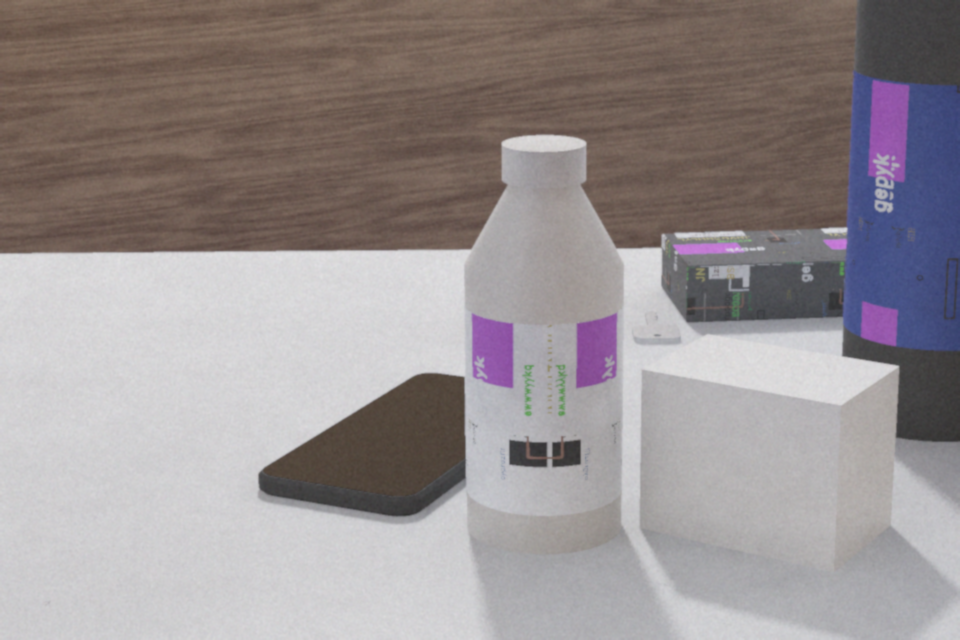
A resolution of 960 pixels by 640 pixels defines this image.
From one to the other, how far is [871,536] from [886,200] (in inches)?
6.16

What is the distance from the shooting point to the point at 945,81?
0.788m

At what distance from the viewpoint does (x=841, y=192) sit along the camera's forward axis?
3796 millimetres

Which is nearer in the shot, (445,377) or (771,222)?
(445,377)

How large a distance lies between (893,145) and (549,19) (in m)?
2.623

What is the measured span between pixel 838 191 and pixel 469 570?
10.434 ft

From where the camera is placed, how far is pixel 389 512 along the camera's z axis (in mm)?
753

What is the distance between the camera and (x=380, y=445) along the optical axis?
80.7cm

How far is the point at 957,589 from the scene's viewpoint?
2.247 ft

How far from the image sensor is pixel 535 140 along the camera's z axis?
711 mm

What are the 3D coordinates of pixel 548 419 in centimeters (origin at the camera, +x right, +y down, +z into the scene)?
(2.4, 3.5, 70.4)

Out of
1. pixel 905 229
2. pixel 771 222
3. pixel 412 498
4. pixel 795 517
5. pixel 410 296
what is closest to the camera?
pixel 795 517

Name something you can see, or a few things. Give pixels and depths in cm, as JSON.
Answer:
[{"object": "bottle", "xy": [544, 360], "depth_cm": 69.7}, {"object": "box", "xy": [755, 274], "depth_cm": 100.0}]

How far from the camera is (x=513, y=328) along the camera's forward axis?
2.286 ft

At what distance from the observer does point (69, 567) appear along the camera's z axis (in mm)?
711

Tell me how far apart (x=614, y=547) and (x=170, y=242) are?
2494 millimetres

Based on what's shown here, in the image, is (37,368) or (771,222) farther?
(771,222)

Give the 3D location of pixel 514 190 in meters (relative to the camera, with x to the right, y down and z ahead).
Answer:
(0.012, -0.046, 0.703)
